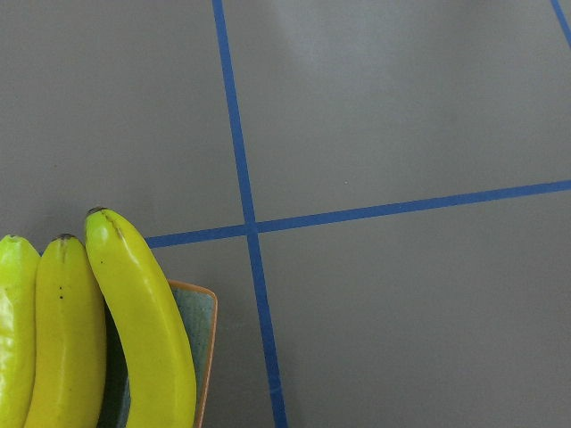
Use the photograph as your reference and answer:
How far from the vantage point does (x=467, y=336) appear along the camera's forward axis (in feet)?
1.213

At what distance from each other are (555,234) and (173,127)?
0.386 m

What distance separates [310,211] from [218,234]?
8.7cm

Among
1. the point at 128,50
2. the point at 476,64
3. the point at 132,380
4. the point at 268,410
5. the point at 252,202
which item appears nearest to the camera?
the point at 132,380

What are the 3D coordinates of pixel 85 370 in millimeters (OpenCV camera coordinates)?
(-127, 98, 261)

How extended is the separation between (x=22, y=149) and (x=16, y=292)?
0.570ft

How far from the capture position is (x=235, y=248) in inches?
14.56

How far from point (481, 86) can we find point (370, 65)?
0.403 feet

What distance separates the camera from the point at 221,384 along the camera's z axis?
338mm

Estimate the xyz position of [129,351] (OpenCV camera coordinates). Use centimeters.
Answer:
(-9.6, 8.4, 25.6)

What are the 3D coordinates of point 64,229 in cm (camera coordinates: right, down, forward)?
(-19.1, 1.2, 35.9)

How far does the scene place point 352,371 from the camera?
0.351m

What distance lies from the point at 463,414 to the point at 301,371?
144 mm

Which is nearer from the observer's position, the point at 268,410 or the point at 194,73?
the point at 268,410

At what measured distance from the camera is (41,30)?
1.342 ft

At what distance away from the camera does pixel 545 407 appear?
1.181ft

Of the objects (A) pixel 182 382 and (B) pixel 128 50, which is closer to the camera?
(A) pixel 182 382

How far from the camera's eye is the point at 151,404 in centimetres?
25.0

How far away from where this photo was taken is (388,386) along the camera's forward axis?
35.1 cm

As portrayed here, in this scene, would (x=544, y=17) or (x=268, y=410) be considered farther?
(x=544, y=17)

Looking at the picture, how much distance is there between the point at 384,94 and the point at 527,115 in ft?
0.516

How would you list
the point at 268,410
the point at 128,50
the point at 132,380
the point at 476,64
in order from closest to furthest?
1. the point at 132,380
2. the point at 268,410
3. the point at 128,50
4. the point at 476,64

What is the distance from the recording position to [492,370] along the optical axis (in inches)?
14.33
